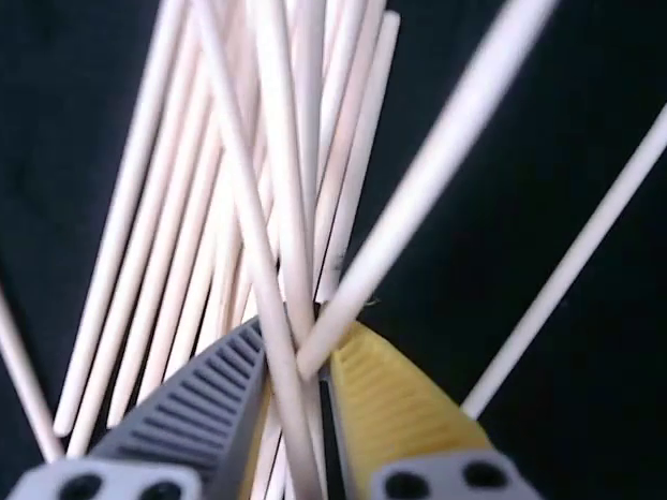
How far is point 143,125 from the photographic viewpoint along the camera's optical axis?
0.13 meters

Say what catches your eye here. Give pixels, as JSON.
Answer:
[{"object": "chopstick", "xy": [438, 168]}]

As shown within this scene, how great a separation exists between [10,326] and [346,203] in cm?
10.8

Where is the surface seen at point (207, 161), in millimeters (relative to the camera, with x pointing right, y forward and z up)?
(-34, 130, 24)

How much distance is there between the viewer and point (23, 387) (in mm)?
150

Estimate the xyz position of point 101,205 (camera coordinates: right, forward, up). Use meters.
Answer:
(-0.065, 0.135, 0.012)

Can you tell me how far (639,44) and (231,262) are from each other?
0.12m

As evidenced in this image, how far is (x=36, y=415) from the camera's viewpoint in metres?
0.15

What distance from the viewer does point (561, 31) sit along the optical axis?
123 millimetres

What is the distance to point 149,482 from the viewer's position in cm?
7.1

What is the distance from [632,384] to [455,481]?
0.10 metres

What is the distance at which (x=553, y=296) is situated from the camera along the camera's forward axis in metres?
0.14

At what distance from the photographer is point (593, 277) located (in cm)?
14.1

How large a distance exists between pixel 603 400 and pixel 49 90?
0.594ft

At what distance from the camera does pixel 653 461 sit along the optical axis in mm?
158
